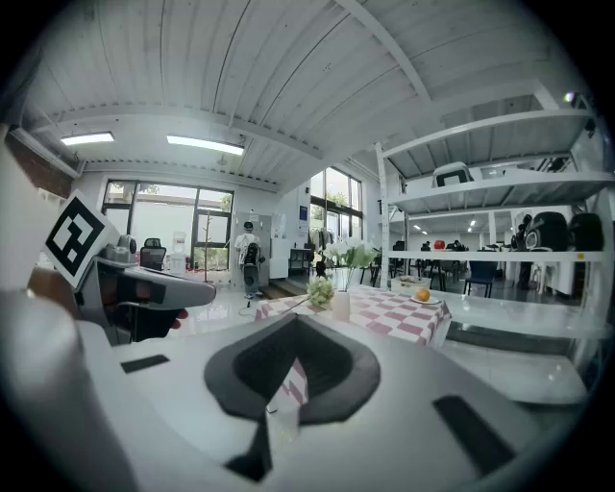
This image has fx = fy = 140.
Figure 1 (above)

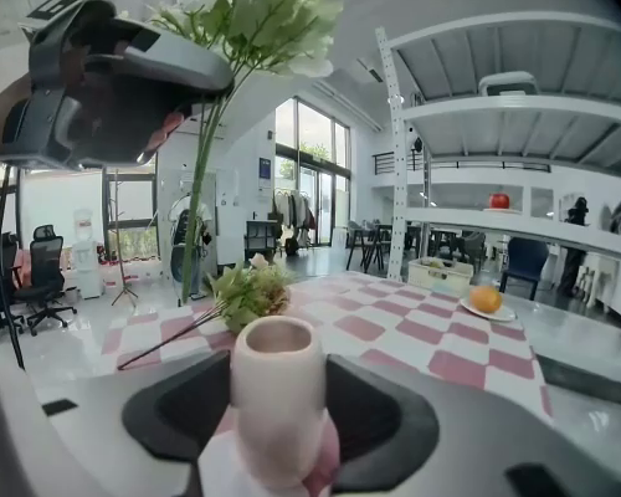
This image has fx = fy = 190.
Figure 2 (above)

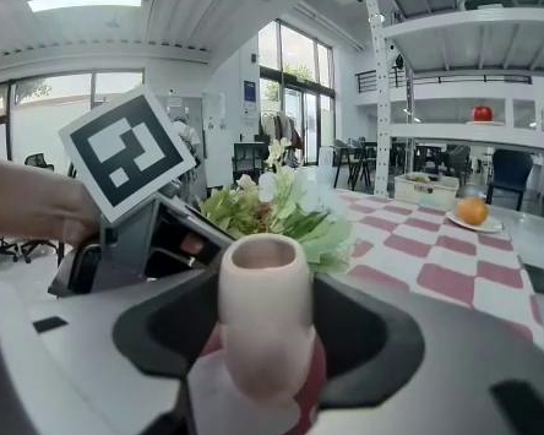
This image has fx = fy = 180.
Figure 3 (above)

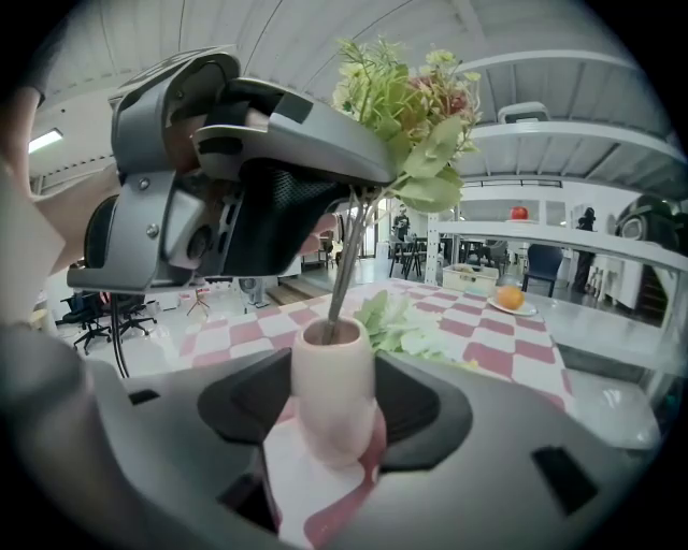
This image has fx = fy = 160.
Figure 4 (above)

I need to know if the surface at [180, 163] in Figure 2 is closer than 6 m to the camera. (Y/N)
Y.
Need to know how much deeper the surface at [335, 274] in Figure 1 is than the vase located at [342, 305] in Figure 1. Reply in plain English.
The surface at [335, 274] in Figure 1 sits 3.91 m further back.
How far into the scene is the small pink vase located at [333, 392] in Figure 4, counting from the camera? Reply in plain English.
0.07 m or so.
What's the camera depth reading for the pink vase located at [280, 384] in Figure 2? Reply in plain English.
0.07 m, roughly.
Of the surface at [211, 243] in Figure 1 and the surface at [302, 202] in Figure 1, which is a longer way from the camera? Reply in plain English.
That's the surface at [302, 202] in Figure 1.
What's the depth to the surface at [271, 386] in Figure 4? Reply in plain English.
The depth is 0.06 m.
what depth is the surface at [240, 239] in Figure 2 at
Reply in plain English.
About 3.10 m.
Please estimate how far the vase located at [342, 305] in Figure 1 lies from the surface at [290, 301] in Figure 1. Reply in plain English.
Approximately 0.34 m.
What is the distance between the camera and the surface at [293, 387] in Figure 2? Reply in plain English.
0.07 m, roughly.
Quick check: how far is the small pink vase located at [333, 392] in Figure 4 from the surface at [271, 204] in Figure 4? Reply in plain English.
I get 0.12 m.
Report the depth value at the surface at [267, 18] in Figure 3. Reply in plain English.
About 1.46 m.
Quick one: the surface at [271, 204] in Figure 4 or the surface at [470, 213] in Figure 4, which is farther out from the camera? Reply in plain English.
The surface at [470, 213] in Figure 4, by depth.
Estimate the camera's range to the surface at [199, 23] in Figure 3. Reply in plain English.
Roughly 1.66 m.
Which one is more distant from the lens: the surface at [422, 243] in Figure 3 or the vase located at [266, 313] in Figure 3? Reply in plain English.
Probably the surface at [422, 243] in Figure 3.
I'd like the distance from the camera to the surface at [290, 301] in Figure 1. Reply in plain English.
The surface at [290, 301] in Figure 1 sits about 0.69 m away.
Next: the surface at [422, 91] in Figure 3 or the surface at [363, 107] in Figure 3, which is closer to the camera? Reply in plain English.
The surface at [422, 91] in Figure 3.
